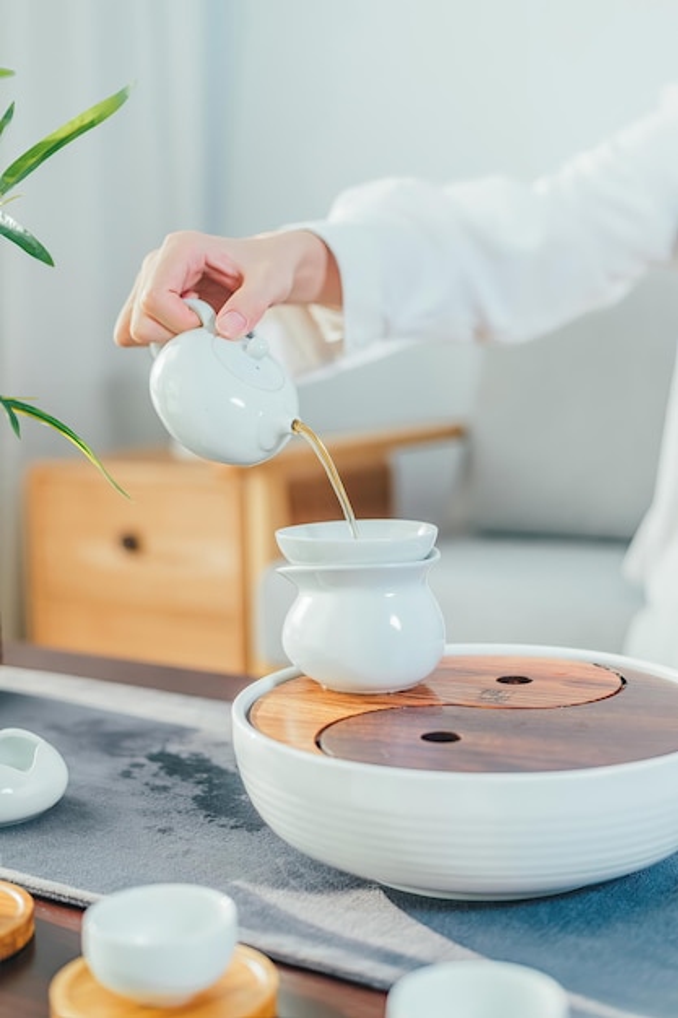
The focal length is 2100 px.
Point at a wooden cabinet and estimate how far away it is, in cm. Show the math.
Pixel: (179, 547)
Edges: (26, 605), (456, 433)
Size in the image = √((456 − 26)² + (605 − 433)²) = 463 px
Real size ≈ 57.7 cm
Depth = focal length × real size ÷ size in the image = 2100 × 57.7 ÷ 463 = 261.7 cm
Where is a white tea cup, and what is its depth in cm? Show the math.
Pixel: (160, 940)
Edges: (83, 952), (236, 930)
Size in the image = √((236 − 83)² + (952 − 930)²) = 155 px
Real size ≈ 7.0 cm
Depth = focal length × real size ÷ size in the image = 2100 × 7.0 ÷ 155 = 94.8 cm
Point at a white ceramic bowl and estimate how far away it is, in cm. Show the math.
Pixel: (356, 548)
Edges: (278, 545), (434, 540)
Size in the image = √((434 − 278)² + (545 − 540)²) = 156 px
Real size ≈ 8.4 cm
Depth = focal length × real size ÷ size in the image = 2100 × 8.4 ÷ 156 = 113.1 cm
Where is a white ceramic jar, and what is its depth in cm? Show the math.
Pixel: (365, 625)
Edges: (285, 620), (444, 628)
Size in the image = √((444 − 285)² + (628 − 620)²) = 159 px
Real size ≈ 8.6 cm
Depth = focal length × real size ÷ size in the image = 2100 × 8.6 ÷ 159 = 113.6 cm
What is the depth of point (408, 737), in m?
1.068
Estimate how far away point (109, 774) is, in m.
1.278
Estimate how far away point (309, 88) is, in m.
3.146
